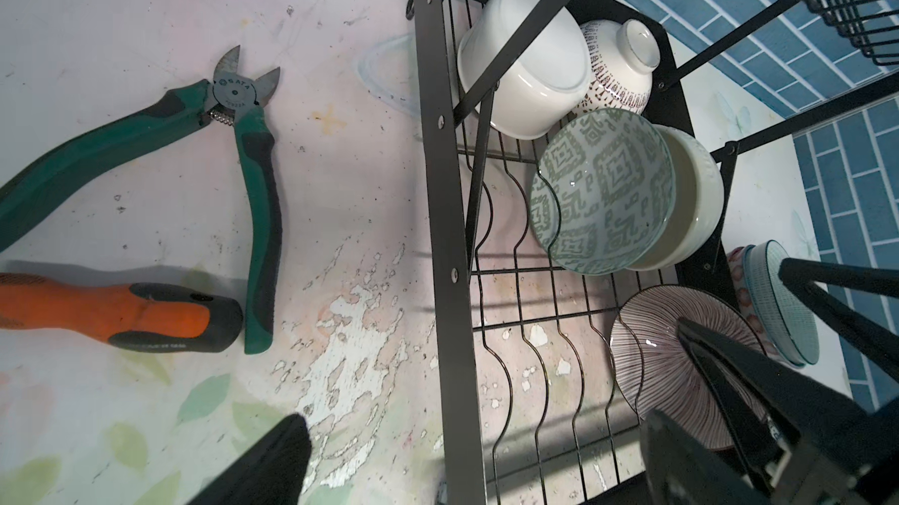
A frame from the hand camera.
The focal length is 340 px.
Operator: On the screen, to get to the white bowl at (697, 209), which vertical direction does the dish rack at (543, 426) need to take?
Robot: up
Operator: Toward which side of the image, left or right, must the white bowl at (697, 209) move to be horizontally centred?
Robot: left
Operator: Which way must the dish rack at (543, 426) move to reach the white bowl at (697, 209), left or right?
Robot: right
